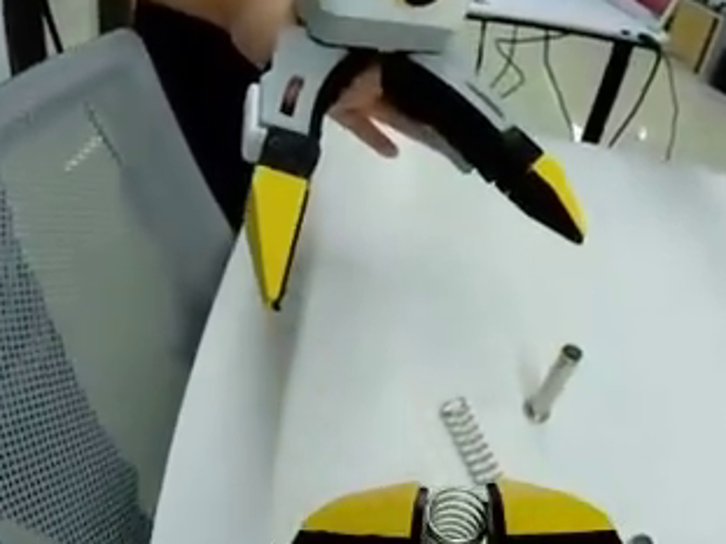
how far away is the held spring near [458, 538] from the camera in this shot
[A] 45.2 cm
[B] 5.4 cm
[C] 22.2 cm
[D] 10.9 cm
D
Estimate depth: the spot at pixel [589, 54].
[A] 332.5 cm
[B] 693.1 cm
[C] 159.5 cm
A
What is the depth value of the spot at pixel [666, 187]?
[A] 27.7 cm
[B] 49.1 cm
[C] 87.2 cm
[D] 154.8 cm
B
